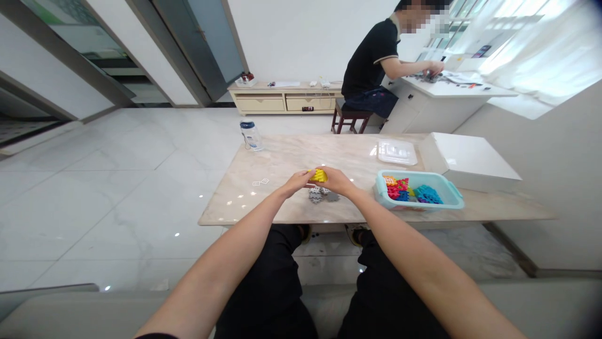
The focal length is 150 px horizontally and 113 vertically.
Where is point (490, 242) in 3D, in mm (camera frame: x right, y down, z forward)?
(1096, 602, 894)

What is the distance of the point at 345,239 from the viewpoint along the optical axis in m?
0.910

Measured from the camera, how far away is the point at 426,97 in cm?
90.4

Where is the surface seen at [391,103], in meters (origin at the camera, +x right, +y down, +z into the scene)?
(0.654, -0.665, 1.174)

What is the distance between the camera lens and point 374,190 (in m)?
0.630

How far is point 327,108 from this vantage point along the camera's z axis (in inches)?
75.00

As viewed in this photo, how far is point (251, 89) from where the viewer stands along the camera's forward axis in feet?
5.515

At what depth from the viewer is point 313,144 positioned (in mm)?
891

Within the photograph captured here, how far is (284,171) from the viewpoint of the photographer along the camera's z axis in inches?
28.29

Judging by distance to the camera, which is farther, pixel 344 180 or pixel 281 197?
pixel 344 180

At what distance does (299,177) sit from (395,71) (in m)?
1.009

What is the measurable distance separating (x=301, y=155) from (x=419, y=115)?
2.843 ft

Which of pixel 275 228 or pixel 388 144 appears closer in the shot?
pixel 275 228

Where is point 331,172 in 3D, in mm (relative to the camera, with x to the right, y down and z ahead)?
(71, 22, 464)

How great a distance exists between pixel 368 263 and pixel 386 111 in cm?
136.4

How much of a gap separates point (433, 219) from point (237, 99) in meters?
2.237

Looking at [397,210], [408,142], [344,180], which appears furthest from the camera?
[408,142]

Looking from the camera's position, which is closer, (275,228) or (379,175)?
(275,228)

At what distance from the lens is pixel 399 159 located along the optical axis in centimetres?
78.5

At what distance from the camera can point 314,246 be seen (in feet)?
2.761

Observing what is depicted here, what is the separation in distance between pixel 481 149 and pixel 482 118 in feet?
1.373

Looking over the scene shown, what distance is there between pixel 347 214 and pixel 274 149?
576mm

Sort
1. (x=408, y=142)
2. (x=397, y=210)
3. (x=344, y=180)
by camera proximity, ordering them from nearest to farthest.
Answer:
(x=344, y=180) < (x=397, y=210) < (x=408, y=142)
